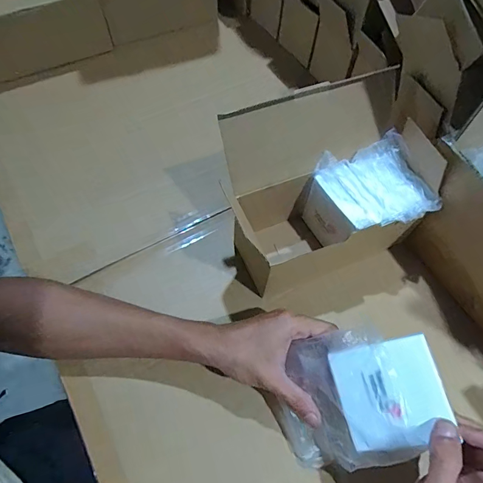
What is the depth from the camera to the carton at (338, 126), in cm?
42.0
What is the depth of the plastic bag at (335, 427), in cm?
33.4
